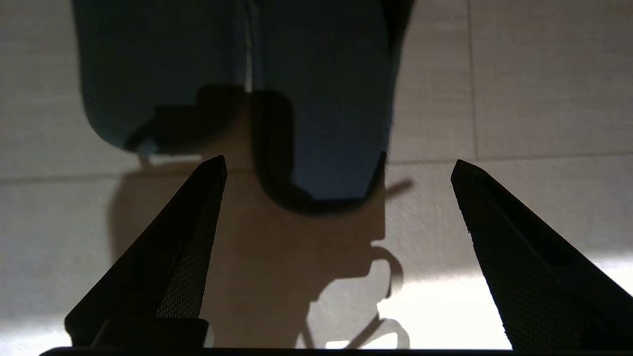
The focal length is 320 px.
The estimated depth of the spot at pixel [84, 86] from the camera is 6.2 inches.
As for the spot at pixel [557, 161] and the spot at pixel [351, 110], the farther away is the spot at pixel [557, 161].
When the spot at pixel [602, 73] and the spot at pixel [74, 117] are compared by distance to the camera, the closer is the spot at pixel [74, 117].
Going straight from the spot at pixel [557, 161] to the spot at pixel [84, 86] covers 11.4 inches.
Along the camera's viewing axis, the spot at pixel [375, 272] is 7.5 inches out.
